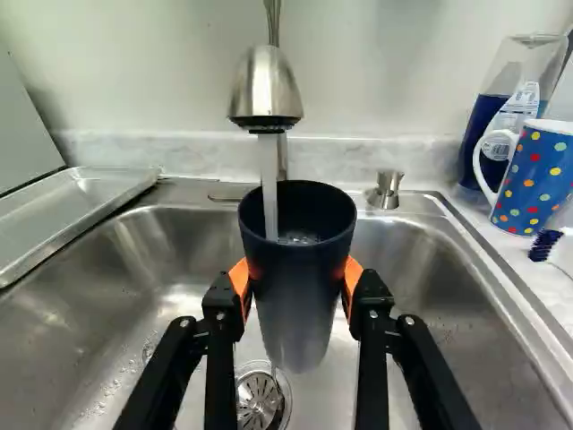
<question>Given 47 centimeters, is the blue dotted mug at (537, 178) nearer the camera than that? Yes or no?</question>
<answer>Yes.</answer>
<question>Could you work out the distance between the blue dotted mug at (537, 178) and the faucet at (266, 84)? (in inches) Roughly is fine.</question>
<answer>I get 14 inches.</answer>
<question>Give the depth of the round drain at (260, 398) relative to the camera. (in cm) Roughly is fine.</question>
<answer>33 centimeters or so.</answer>
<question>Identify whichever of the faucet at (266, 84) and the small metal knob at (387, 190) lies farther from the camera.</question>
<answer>Probably the small metal knob.</answer>
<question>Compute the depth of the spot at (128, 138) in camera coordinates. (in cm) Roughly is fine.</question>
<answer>Around 45 centimeters.</answer>
